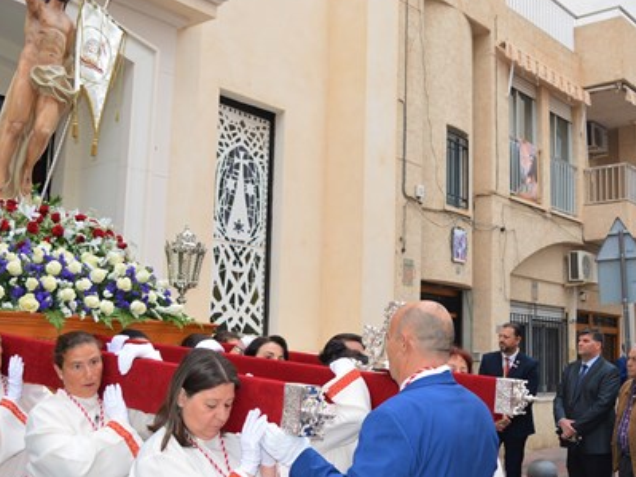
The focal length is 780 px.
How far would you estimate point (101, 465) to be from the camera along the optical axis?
3238 millimetres

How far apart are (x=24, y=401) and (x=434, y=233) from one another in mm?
8854

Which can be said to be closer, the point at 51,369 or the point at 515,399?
the point at 515,399

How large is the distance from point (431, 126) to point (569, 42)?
20.7 feet

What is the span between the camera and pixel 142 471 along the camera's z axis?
2.89m

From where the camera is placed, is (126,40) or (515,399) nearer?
(515,399)

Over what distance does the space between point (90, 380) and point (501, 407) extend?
1.82m

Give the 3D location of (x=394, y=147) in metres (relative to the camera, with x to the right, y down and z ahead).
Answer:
(1.10, -1.30, 11.28)

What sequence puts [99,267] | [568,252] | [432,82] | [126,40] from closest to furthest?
1. [99,267]
2. [126,40]
3. [432,82]
4. [568,252]

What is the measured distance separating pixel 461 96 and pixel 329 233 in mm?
3864

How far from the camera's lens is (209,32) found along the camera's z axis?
9.66 metres

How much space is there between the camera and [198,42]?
9.27m

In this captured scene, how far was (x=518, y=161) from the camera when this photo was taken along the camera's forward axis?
14.7m

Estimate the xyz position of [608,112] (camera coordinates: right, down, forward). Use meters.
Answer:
(6.55, -2.84, 17.70)

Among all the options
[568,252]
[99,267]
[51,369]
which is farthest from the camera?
[568,252]

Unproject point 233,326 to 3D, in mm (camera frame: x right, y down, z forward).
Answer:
(-1059, 1102, 9820)

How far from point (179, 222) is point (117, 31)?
2336mm

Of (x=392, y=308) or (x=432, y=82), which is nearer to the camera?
(x=392, y=308)

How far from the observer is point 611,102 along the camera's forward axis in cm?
1707

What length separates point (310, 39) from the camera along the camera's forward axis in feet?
36.2

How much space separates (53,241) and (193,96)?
13.0ft

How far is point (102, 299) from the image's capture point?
5.32 metres

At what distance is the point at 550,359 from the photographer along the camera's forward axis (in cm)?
1511
